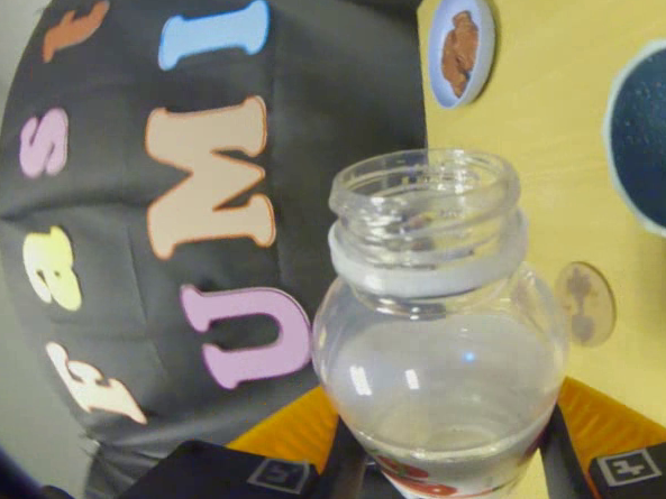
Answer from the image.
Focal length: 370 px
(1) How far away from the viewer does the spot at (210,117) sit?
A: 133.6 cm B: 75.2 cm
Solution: B: 75.2 cm
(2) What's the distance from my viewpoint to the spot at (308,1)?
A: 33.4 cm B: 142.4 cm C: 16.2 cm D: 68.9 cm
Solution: D: 68.9 cm
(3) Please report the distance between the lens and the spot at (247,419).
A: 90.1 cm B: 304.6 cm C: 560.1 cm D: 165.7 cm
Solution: A: 90.1 cm
